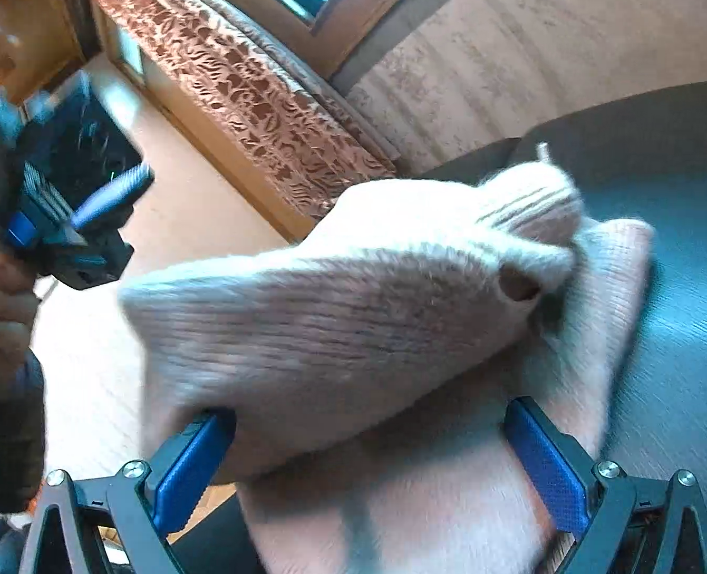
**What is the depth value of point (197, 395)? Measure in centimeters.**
around 9.4 cm

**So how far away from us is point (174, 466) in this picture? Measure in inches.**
around 2.7 in

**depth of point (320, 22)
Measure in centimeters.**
around 58.3 cm

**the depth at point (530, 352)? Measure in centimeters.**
around 11.6 cm

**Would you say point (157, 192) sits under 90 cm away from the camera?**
no

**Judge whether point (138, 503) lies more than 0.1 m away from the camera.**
no

